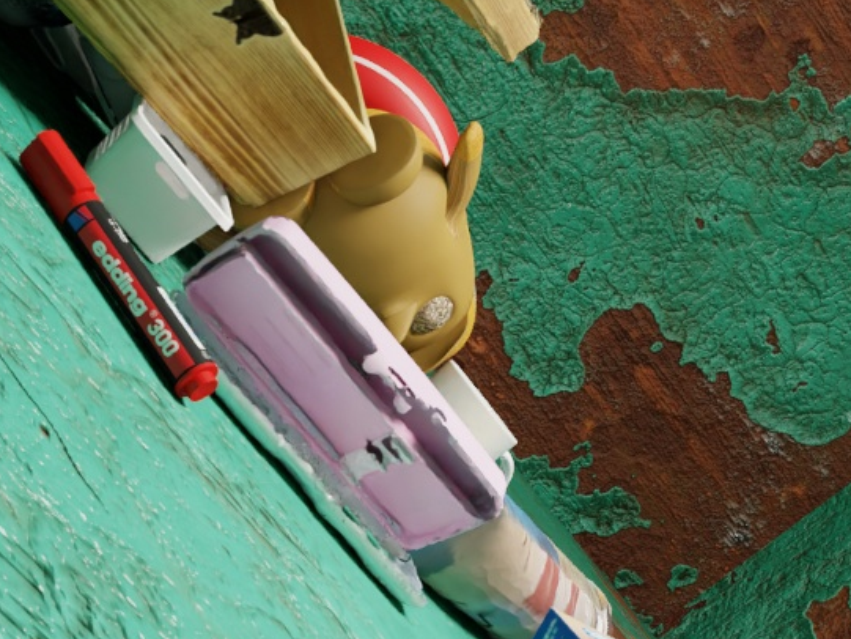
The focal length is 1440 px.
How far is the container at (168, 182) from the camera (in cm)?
83.0
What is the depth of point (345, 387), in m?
0.681
